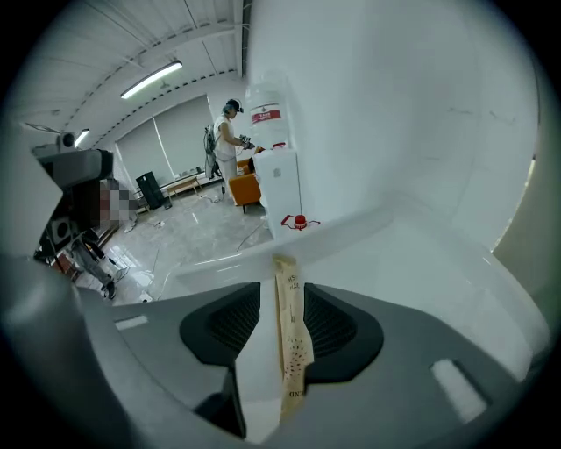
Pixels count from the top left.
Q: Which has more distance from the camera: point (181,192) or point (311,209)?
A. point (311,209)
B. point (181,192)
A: B. point (181,192)
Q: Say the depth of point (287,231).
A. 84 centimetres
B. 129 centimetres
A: A. 84 centimetres
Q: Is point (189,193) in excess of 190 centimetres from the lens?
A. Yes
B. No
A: A. Yes
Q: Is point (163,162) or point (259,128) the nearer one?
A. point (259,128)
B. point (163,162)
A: A. point (259,128)
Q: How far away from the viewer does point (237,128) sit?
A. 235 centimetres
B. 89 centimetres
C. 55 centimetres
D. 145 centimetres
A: A. 235 centimetres
